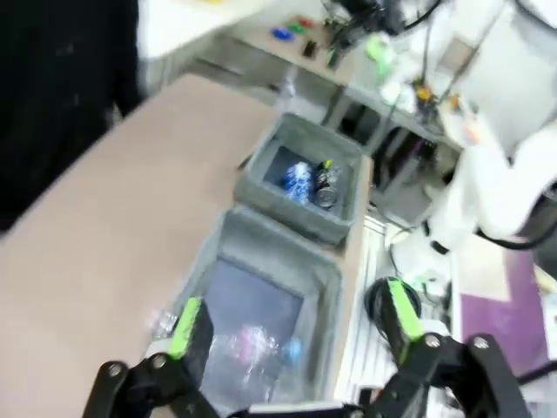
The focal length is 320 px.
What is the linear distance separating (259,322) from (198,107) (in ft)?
1.807

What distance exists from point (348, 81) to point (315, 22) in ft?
3.462

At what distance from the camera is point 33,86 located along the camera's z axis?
0.385 meters

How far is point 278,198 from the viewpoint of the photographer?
1.784 ft

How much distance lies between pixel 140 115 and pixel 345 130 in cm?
193.8

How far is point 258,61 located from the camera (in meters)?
2.934

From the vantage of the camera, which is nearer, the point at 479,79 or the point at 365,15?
the point at 365,15

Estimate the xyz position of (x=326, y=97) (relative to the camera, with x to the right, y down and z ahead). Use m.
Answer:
(0.296, -0.734, 1.876)

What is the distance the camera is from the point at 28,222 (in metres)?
0.413

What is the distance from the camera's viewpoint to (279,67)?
2976 mm

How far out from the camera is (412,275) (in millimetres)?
782

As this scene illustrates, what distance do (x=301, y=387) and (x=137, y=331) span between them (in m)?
0.242

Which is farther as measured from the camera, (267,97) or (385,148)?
(267,97)

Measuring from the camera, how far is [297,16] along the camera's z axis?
7.092ft

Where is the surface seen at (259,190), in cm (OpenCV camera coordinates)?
(-3.4, -4.1, 54.6)

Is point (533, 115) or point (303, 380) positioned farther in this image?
point (533, 115)

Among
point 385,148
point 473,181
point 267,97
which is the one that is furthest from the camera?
point 267,97

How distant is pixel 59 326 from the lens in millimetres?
348

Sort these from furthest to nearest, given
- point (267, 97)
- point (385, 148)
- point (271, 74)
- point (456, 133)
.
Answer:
point (271, 74), point (267, 97), point (385, 148), point (456, 133)

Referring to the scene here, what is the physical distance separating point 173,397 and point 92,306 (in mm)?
395

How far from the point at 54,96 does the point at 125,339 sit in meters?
0.436

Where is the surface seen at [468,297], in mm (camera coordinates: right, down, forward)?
(546, 240, 776)

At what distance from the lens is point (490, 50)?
2.173 meters
